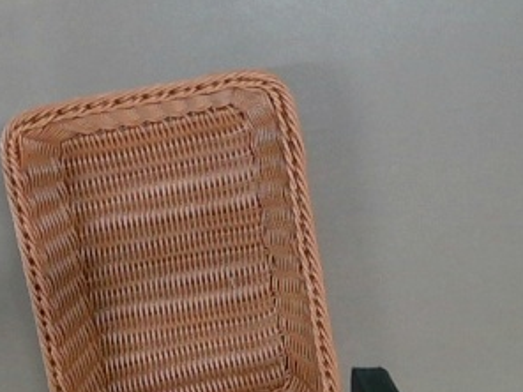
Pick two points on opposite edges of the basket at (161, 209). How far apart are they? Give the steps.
Actual size ≈ 24.3 cm
Opposite edges: (33, 307), (317, 256)
Apparent size = √((317 - 33)² + (307 - 256)²) = 289 px
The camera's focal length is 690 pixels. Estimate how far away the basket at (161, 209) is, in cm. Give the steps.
Distance = focal length · actual size / apparent size = 690 · 24.3 / 289 = 58.0 cm
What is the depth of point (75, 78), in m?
0.61
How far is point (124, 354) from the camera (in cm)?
64.4
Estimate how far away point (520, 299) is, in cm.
62.5
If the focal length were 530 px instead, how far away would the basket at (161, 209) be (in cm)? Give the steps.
Distance = focal length · actual size / apparent size = 530 · 24.3 / 289 = 44.6 cm
